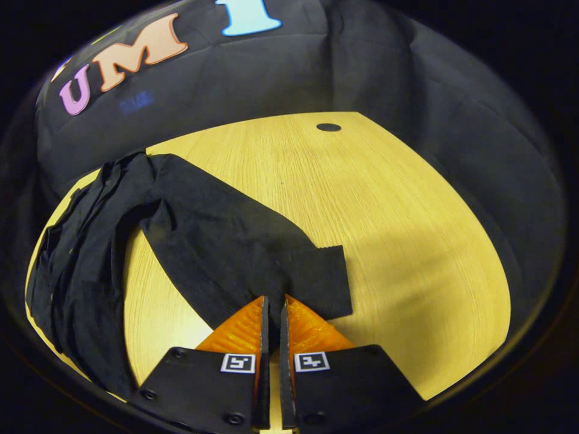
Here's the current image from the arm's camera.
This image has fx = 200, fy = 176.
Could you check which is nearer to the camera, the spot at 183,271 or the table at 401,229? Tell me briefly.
Pretty sure it's the spot at 183,271.
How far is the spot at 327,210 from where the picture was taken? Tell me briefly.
21.6 centimetres.
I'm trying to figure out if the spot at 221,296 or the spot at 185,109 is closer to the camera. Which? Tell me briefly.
The nearer one is the spot at 221,296.
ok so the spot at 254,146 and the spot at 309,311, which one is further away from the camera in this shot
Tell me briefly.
The spot at 254,146 lies farther out.
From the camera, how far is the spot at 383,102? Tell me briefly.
Close to 49.6 centimetres.
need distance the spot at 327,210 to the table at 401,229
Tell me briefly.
Close to 8.6 centimetres.
